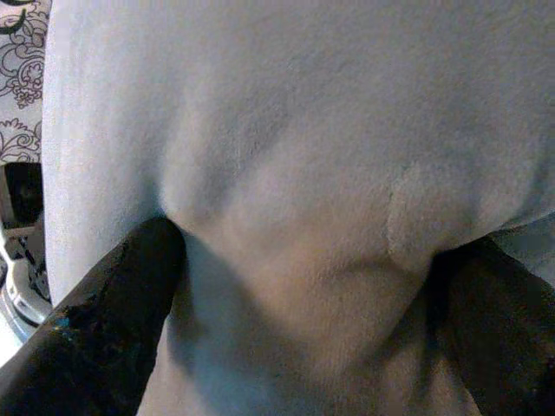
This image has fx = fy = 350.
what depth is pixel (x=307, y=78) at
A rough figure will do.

7 cm

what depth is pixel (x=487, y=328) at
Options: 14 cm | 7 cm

7 cm

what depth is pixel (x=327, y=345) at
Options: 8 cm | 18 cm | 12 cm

8 cm

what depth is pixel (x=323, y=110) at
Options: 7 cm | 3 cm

7 cm

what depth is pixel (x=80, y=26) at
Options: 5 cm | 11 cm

11 cm

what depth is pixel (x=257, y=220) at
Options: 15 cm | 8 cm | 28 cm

8 cm

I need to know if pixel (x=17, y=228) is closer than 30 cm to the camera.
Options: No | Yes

Yes

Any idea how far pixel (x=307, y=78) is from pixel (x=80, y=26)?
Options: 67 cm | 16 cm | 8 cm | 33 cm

8 cm

